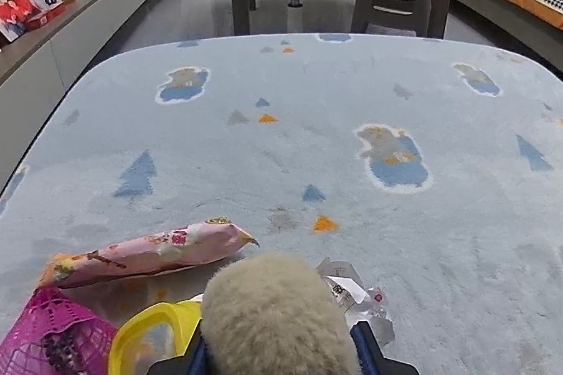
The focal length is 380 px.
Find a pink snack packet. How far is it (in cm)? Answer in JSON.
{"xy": [212, 240], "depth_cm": 20.3}
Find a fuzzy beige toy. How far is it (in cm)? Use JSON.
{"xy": [278, 341], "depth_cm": 9.1}
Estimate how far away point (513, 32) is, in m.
1.543
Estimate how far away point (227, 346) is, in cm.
9.4
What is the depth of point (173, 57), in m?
0.440
